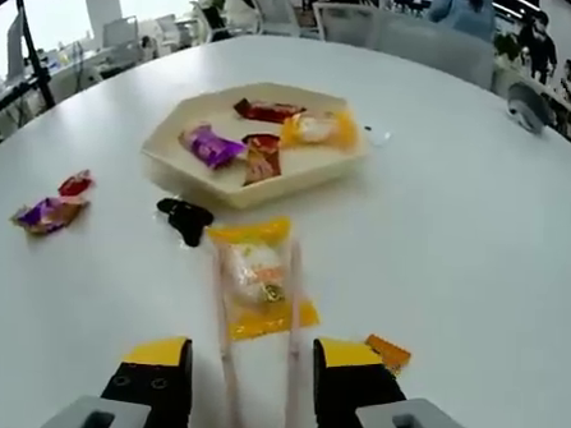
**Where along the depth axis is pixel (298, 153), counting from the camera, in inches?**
9.7 in

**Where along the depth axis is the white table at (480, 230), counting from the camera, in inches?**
7.5 in

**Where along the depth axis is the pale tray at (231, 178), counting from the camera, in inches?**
8.6 in

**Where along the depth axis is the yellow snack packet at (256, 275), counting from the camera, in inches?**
5.6 in

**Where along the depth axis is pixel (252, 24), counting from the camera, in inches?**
107.8 in

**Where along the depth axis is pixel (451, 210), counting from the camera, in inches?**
8.1 in

